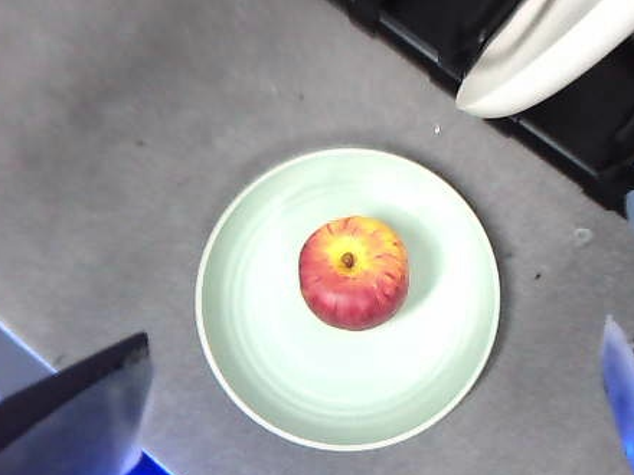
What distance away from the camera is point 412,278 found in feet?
1.47

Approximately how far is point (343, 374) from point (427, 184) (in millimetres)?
141

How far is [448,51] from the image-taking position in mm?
458

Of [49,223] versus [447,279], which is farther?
[49,223]

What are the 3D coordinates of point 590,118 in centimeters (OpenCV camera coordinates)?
(19.9, -8.7, 45.6)

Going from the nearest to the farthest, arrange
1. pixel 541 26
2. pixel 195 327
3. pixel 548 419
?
1. pixel 541 26
2. pixel 548 419
3. pixel 195 327

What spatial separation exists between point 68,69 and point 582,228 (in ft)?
1.29

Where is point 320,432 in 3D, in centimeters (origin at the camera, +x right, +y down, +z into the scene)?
(0.3, 12.4, 41.7)

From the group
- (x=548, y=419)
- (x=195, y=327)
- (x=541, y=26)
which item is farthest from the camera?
(x=195, y=327)

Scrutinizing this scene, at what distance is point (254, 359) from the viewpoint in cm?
43.8

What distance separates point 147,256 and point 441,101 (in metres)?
0.24

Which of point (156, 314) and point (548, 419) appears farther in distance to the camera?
point (156, 314)

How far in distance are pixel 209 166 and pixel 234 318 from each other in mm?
114

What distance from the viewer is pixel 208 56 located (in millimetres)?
496

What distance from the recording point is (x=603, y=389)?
42.1cm

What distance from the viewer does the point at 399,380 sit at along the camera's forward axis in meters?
0.43

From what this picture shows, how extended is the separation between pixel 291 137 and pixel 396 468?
24.1 cm

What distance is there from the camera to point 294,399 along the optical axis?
1.413 feet

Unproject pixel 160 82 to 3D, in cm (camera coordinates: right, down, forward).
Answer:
(-11.5, -11.5, 49.5)

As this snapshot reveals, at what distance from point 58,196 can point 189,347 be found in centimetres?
14.4

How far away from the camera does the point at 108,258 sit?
0.47 meters

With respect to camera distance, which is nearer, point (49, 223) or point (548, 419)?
point (548, 419)

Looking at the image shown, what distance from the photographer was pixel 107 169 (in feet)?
1.58
